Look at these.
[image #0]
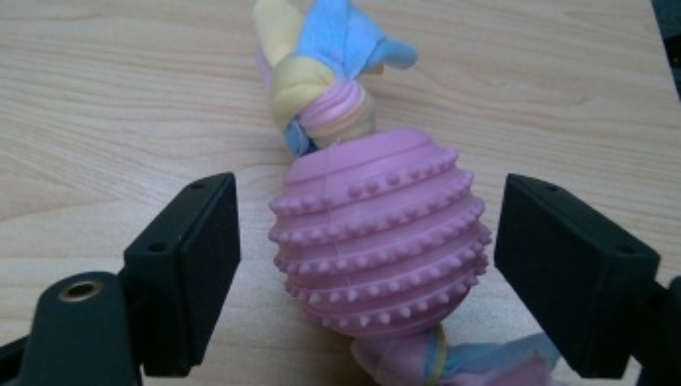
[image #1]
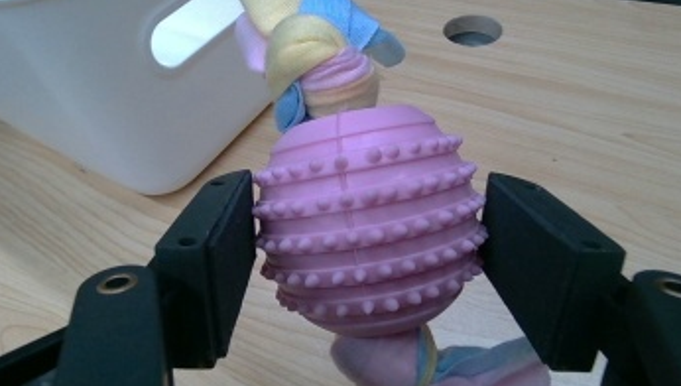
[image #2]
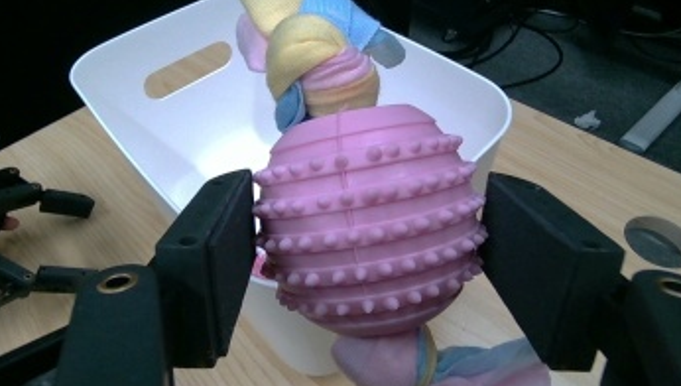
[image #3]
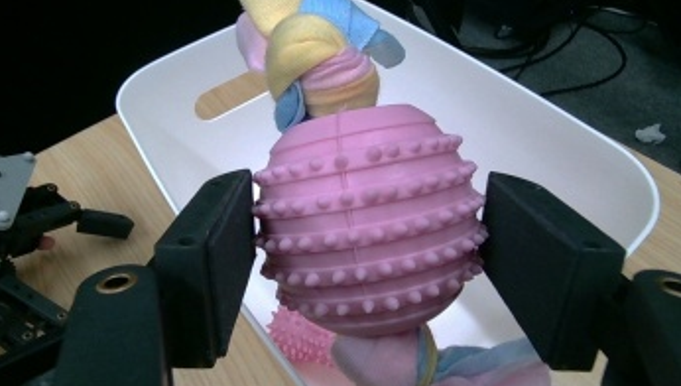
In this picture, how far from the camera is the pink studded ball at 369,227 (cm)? about 8.1 cm
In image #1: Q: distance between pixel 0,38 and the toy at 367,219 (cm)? about 21.2 cm
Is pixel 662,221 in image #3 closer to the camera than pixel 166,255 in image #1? no
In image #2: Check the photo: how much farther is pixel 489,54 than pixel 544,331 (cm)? about 148.0 cm
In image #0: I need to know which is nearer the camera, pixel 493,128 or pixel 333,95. pixel 333,95
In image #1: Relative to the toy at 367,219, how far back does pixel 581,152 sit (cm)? about 19.2 cm
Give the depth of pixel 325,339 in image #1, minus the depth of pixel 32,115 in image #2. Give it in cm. -55.3 cm
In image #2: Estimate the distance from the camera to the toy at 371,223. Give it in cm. about 8.3 cm
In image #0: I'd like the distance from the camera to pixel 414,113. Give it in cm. about 18.1 cm
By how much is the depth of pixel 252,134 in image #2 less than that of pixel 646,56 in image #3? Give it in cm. 99.5 cm
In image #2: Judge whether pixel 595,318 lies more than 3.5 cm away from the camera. yes
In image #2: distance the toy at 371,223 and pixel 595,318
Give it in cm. about 4.1 cm
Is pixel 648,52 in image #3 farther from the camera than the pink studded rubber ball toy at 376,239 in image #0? yes
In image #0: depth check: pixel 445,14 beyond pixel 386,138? yes
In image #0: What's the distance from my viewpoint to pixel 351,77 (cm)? about 11.1 cm
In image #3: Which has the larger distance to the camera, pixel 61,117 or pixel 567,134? pixel 61,117
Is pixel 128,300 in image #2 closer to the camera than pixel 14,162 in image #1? yes
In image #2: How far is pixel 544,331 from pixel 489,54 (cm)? about 165.1 cm
